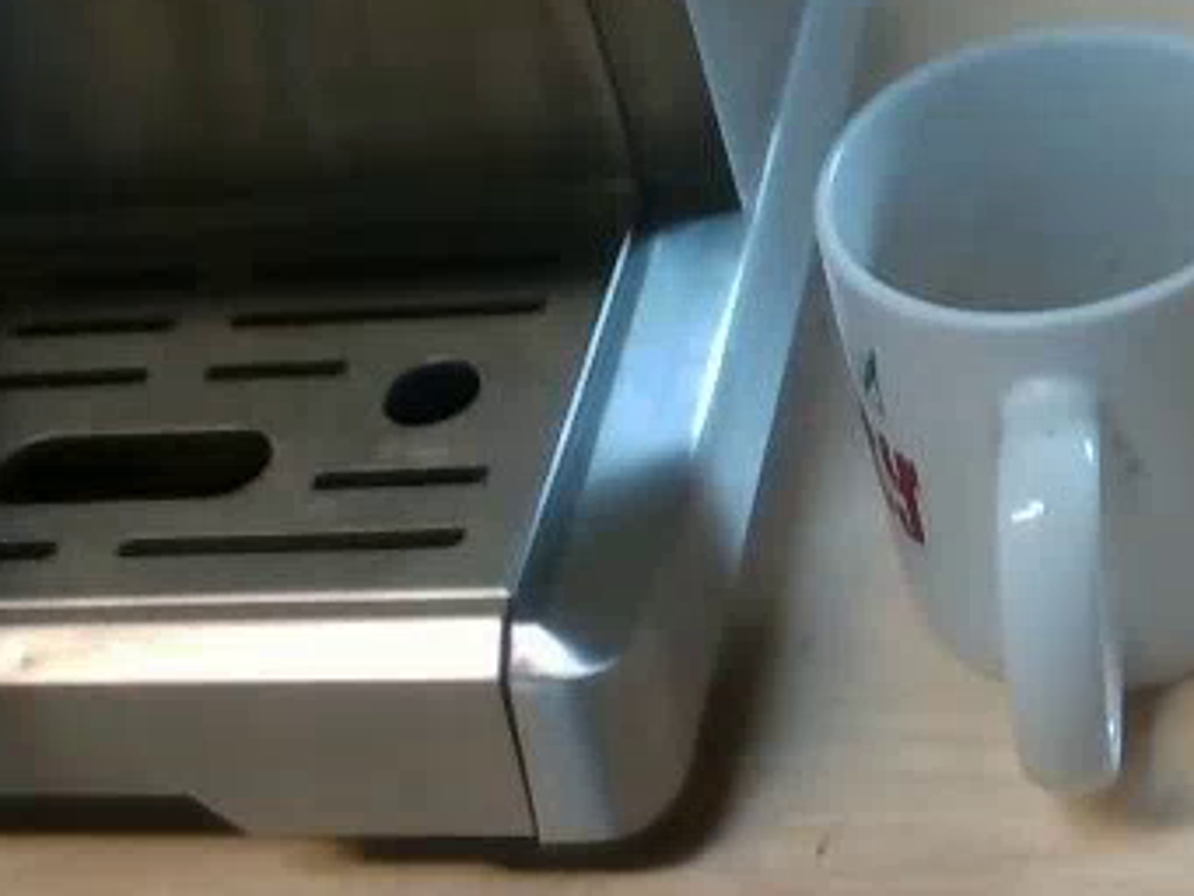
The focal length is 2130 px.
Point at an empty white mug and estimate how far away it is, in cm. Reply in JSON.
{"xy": [1069, 330], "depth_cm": 33.6}
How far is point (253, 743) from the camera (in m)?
0.38
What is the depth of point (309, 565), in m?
0.38
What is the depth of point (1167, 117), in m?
0.38
